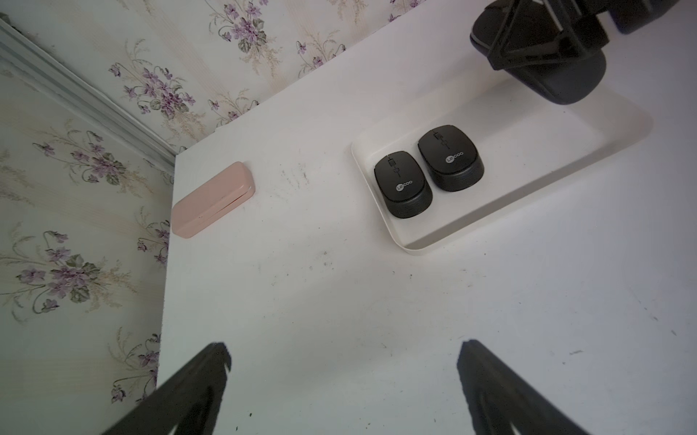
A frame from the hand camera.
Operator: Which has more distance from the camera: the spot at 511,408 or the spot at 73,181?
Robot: spot at 73,181
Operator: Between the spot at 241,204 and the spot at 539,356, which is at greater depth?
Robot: spot at 241,204
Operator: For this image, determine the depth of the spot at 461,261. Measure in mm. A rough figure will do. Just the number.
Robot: 273
